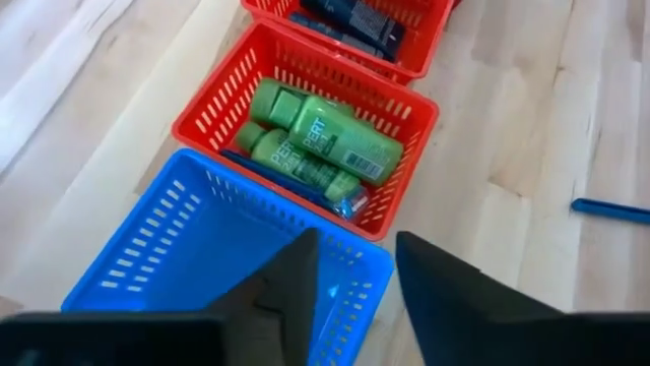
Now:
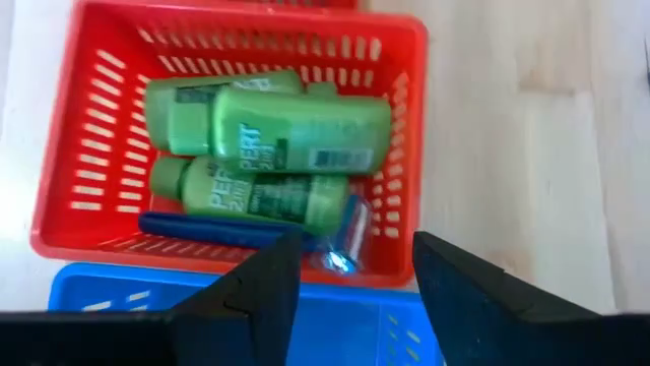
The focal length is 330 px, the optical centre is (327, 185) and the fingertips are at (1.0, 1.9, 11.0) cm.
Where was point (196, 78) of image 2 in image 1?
[289, 87]
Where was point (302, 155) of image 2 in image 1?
[341, 151]
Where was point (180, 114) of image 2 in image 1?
[285, 98]
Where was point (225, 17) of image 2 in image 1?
[330, 61]
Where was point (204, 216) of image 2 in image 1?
[264, 164]
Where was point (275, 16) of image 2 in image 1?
[358, 71]
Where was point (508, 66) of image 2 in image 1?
[485, 162]
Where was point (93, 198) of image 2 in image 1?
[205, 124]
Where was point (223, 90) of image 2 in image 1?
[312, 96]
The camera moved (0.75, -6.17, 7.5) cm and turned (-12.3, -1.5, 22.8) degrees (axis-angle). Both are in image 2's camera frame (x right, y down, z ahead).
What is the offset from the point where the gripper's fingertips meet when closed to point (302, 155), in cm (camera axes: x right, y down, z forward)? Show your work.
Same point in image 1: (341, 151)
Lens distortion: small
With the camera's turn undone = (341, 151) rotated by (12.3, 1.5, -22.8) degrees = (321, 74)
Parallax in y = 74 − 155 = -81 px
Pixels from centre = 74 − 185 = -111 px
Depth = (focal length × move down − pixels from centre × move ahead) / parallax = (330 × (-6.17) − (-111) × 7.5) / (-81) = (-2036.1 − (-832.5)) / (-81) = -1203.6 / (-81) = 14.9 cm
Right of the camera = (x − centre x) × depth / focal length = (302 − 327) × 14.9 / 330 = -1.1 cm
Down from the camera = (y − centre y) × depth / focal length = (155 − 185) × 14.9 / 330 = -1.4 cm
From the fingertips = (right, down, depth) − fingertips = (-1.1, -1.4, 14.9) − (1.0, 1.9, 11.0) = (-2.1, -3.3, 3.9) cm
Between the fingers? no
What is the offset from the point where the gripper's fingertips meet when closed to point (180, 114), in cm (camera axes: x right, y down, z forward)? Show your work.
Same point in image 1: (285, 98)
Lens distortion: small
With the camera's turn undone = (285, 98) rotated by (12.3, 1.5, -22.8) degrees = (243, 43)
Parallax in y = 43 − 114 = -71 px
Pixels from centre = 43 − 185 = -142 px
Depth = (focal length × move down − pixels from centre × move ahead) / parallax = (330 × (-6.17) − (-142) × 7.5) / (-71) = (-2036.1 − (-1065)) / (-71) = -971.1 / (-71) = 13.7 cm
Right of the camera = (x − centre x) × depth / focal length = (180 − 327) × 13.7 / 330 = -6.1 cm
Down from the camera = (y − centre y) × depth / focal length = (114 − 185) × 13.7 / 330 = -2.9 cm
From the fingertips = (right, down, depth) − fingertips = (-6.1, -2.9, 13.7) − (1.0, 1.9, 11.0) = (-7.1, -4.8, 2.7) cm
Between the fingers? no
